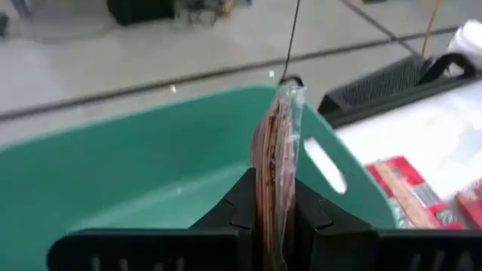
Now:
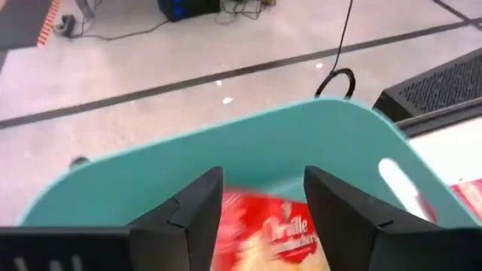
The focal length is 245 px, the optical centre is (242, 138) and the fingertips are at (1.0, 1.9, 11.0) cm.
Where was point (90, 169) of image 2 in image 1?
[17, 151]
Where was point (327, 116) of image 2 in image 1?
[260, 103]
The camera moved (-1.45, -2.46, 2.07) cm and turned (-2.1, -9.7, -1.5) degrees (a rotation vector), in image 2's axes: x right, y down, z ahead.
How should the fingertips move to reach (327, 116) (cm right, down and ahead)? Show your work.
Match in image 1: (260, 103)
Lens distortion: small
Without the rotation = (260, 103) rotated by (2.1, 9.7, 1.5) degrees = (304, 94)
Disparity in x = 304 - 327 = -23 px
Pixels from centre = 304 - 242 = 62 px
Depth = (focal length * move right - pixels from centre * move ahead) / disparity = (245 * (-1.45) - 62 * 2.07) / (-23) = (-355.25 - 128.34) / (-23) = -483.59 / (-23) = 21.0 cm
Right of the camera = (x - centre x) * depth / focal length = (327 - 242) * 21.0 / 245 = 7.3 cm
Down from the camera = (y - centre y) * depth / focal length = (116 - 138) * 21.0 / 245 = -1.9 cm
From the fingertips = (right, down, depth) - fingertips = (7.3, -1.9, 21.0) - (1.0, 1.9, 11.0) = (6.3, -3.8, 10.0) cm
Would the fingertips close on that exact spot? no
